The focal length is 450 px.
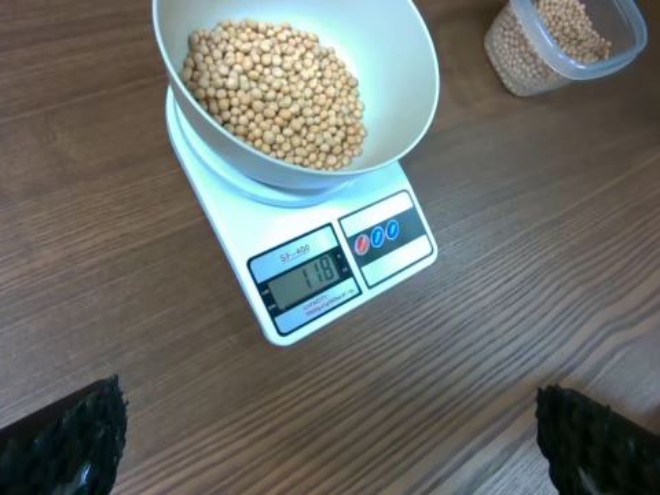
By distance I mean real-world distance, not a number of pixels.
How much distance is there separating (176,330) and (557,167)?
1.277 feet

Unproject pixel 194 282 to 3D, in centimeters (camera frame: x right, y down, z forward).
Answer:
(-8.8, 2.3, 29.1)

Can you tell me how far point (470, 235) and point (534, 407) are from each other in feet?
0.495

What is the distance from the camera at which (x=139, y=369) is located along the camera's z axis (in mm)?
267

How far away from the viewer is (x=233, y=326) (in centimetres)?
29.3

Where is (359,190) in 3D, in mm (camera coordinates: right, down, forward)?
(22, -42, 327)

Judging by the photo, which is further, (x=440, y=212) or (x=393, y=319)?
(x=440, y=212)

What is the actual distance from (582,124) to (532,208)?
0.141 m

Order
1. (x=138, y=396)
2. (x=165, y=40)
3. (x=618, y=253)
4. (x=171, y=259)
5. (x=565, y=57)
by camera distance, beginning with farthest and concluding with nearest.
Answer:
1. (x=618, y=253)
2. (x=565, y=57)
3. (x=171, y=259)
4. (x=138, y=396)
5. (x=165, y=40)

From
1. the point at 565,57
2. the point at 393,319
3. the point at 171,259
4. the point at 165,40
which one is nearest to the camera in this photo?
the point at 165,40

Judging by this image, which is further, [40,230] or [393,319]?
[393,319]

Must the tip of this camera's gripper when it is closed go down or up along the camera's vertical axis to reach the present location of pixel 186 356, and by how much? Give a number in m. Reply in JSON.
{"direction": "down", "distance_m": 0.034}

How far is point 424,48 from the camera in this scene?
28.1 cm

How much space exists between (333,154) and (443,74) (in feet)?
0.628

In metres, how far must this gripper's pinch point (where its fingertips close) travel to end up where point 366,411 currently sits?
0.231

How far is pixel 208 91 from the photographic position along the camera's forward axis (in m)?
0.268

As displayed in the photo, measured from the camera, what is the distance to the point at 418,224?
13.54 inches

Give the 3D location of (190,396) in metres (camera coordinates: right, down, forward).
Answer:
(-0.085, 0.091, 0.273)

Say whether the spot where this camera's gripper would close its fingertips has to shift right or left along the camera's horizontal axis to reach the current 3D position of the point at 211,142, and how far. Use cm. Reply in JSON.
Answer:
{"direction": "left", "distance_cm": 6.4}

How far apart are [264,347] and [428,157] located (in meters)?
0.214

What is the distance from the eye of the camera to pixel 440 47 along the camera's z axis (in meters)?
0.429

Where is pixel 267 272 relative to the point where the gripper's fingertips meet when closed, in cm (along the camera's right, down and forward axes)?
(-4.2, -1.8, 19.4)

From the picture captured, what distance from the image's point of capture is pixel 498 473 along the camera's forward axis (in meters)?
0.334

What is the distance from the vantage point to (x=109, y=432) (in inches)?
3.56

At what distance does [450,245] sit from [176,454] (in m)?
0.252

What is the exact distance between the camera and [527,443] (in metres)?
0.350

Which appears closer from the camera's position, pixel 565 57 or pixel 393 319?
pixel 393 319
